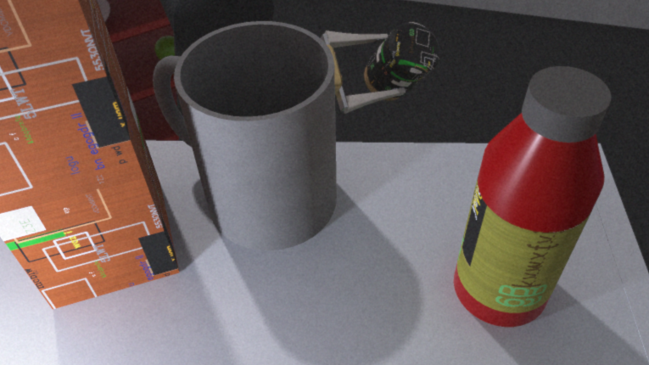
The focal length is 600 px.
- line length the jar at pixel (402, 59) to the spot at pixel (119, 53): 1256 millimetres
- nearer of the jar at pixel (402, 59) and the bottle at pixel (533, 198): the bottle
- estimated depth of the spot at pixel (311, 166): 317 millimetres
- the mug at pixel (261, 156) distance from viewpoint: 296 millimetres
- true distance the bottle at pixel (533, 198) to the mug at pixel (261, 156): 127 millimetres
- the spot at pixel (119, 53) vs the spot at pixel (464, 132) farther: the spot at pixel (464, 132)
